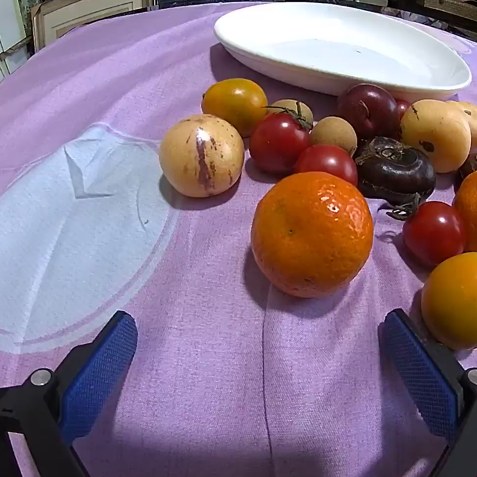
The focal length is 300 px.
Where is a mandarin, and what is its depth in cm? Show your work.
Location: (312, 231)
Edge pixels: (312, 172), (312, 297)
Apparent size = 297 - 172 = 125 px
Physical size ~ 4.4 cm
Depth = focal length * physical size / apparent size = 300 * 4.4 / 125 = 10.6 cm
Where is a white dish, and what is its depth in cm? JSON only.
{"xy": [325, 49], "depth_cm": 27.0}
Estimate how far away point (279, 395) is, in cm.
9.7
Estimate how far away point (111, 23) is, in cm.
43.2
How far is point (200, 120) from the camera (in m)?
0.14
